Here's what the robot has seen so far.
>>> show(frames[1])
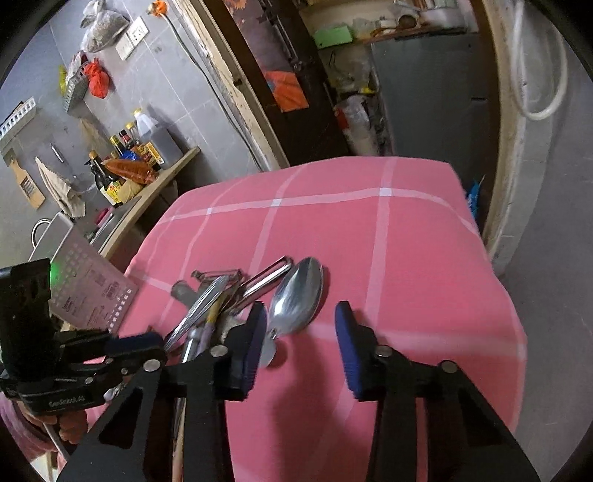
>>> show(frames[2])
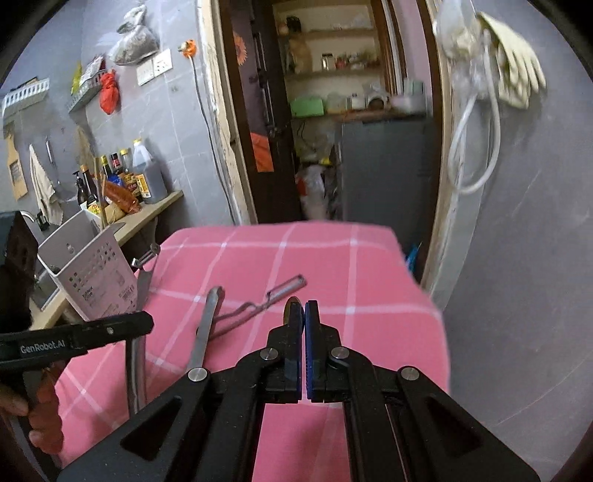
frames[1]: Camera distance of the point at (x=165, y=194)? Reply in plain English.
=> About 0.710 metres from the camera.
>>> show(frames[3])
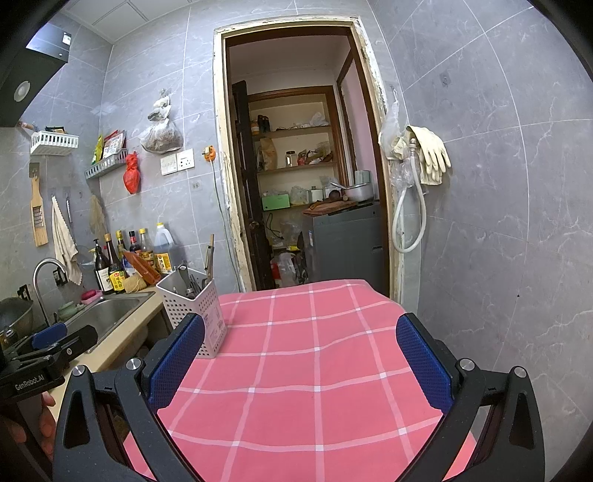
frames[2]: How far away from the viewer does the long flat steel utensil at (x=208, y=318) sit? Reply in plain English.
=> Its depth is about 0.254 metres.
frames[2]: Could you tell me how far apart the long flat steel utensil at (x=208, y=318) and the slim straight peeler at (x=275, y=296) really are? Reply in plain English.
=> It comes to 0.087 metres.
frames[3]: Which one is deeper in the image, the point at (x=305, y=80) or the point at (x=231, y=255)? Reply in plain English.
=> The point at (x=305, y=80), by depth.
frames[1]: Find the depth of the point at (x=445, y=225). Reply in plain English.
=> Approximately 0.129 metres.
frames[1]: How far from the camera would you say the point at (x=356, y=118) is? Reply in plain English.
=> I'd estimate 1.219 metres.
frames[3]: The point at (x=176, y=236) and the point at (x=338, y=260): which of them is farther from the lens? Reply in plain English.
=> The point at (x=338, y=260), I'd say.
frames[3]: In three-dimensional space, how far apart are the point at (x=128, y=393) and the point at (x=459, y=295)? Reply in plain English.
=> They're about 0.949 metres apart.
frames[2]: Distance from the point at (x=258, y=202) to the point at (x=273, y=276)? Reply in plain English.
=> I'd say 0.629 metres.
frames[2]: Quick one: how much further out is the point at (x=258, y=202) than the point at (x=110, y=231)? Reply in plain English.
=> Estimated 0.639 metres.
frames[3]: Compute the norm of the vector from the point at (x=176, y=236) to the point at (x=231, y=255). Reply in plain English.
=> 0.283 metres or so.
